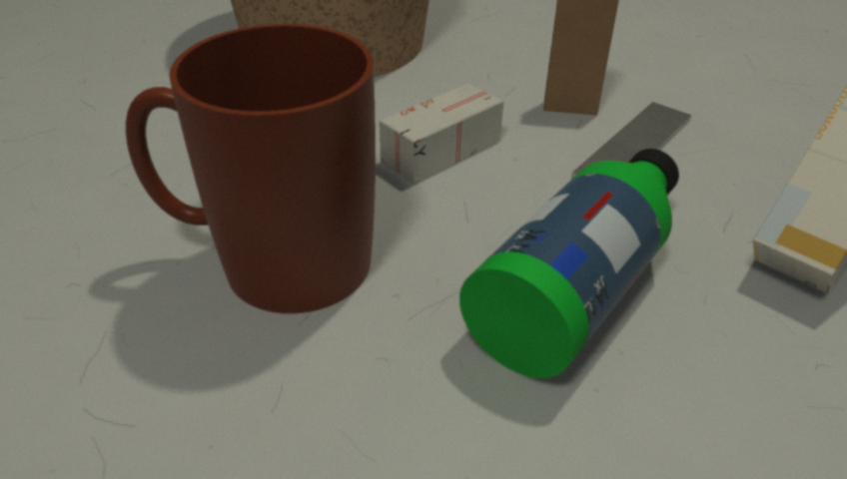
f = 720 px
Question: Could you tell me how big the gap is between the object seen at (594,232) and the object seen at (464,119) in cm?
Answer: 9.5

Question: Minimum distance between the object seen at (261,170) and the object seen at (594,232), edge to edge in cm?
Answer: 6.1

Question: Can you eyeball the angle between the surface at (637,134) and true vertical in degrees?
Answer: 90

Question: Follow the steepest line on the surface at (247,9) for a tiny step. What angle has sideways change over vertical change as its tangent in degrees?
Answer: 7

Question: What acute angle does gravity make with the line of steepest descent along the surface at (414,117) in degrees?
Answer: 90

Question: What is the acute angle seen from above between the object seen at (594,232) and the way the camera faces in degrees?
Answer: 37

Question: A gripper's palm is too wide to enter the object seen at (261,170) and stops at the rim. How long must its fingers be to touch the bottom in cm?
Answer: 11.5

